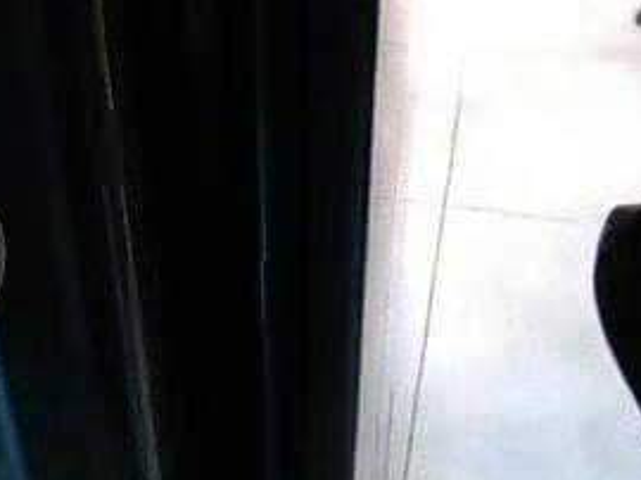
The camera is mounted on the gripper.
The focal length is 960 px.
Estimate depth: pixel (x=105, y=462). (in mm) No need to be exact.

176 mm

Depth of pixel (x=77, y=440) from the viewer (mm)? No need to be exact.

169 mm

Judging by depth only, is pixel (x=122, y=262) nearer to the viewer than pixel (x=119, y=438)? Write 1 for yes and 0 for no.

1

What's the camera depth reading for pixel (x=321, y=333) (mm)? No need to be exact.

183 mm

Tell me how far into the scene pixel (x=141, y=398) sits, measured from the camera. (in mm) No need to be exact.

173 mm

